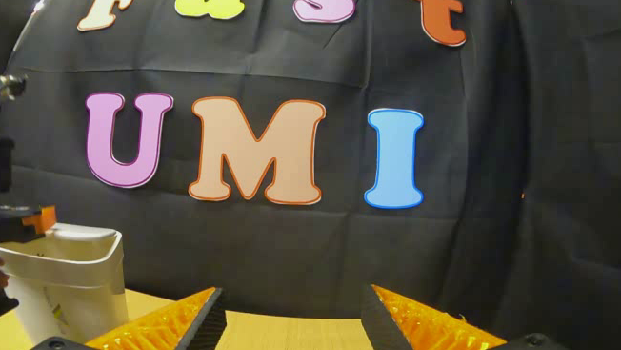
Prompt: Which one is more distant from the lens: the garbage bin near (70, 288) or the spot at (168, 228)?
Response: spot at (168, 228)

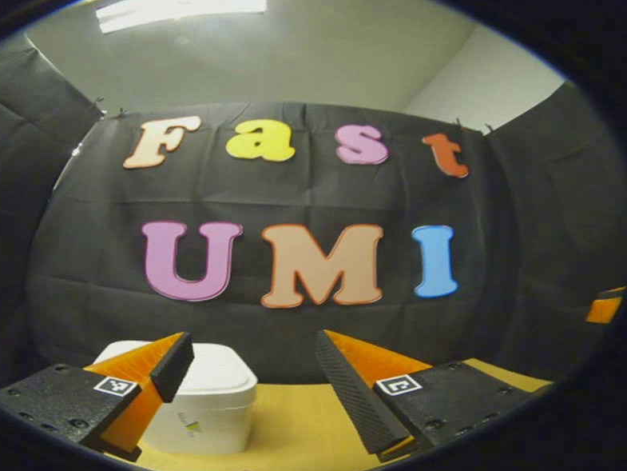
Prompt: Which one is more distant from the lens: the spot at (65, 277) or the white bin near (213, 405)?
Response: spot at (65, 277)

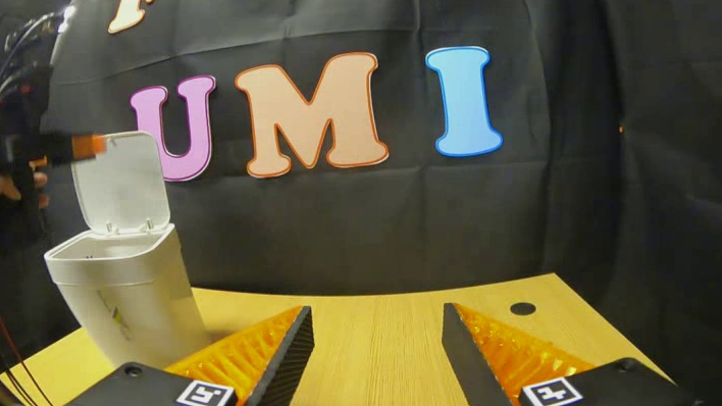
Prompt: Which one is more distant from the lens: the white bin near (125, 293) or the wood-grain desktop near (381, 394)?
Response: wood-grain desktop

